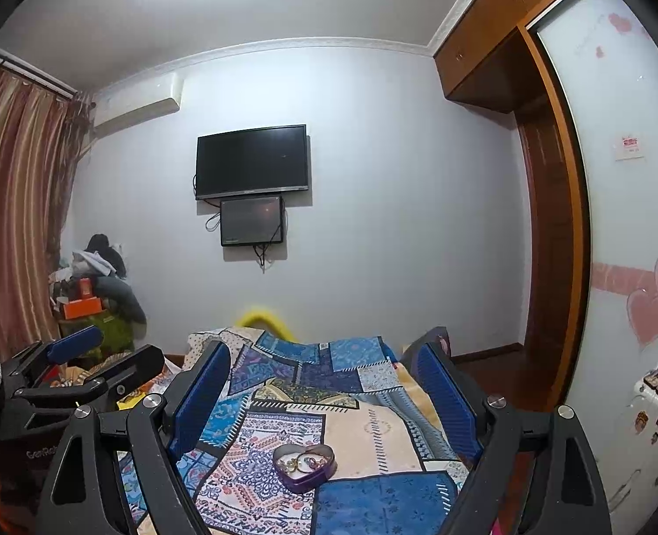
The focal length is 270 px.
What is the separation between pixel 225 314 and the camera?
1.695 m

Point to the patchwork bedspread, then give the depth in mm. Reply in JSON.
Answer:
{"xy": [374, 502], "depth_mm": 265}

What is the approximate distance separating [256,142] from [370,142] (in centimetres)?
74.1

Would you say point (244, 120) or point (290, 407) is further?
point (244, 120)

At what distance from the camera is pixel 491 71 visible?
3.803 ft

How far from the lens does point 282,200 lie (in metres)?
1.599

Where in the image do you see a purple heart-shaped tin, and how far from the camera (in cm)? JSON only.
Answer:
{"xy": [304, 467], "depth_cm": 34.6}

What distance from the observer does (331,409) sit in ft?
1.758

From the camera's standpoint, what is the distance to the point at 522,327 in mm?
1838

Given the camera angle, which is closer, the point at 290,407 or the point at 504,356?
the point at 290,407

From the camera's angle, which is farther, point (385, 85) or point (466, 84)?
point (385, 85)

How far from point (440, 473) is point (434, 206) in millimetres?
1684

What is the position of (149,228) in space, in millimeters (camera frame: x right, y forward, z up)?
(-1272, 1610, 287)

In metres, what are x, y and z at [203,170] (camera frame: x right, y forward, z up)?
(-0.805, 1.540, 0.635)

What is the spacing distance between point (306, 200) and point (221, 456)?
1.511 m

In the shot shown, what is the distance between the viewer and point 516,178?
1754mm

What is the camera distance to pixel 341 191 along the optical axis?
167.8 centimetres

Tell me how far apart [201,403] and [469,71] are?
2024 mm

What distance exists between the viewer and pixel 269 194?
5.269 ft
